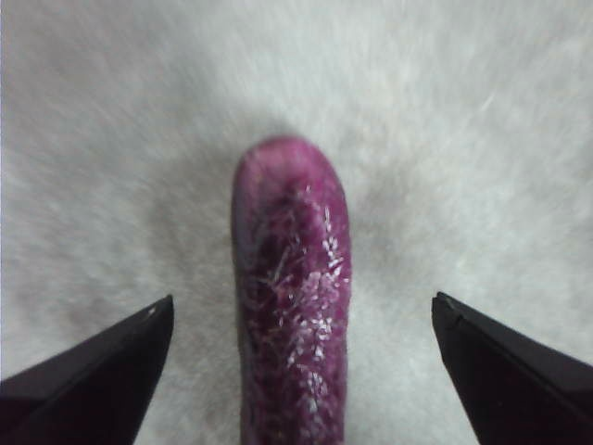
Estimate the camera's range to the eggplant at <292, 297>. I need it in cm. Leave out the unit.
14.0
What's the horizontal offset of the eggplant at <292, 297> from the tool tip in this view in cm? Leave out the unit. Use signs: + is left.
+0.4
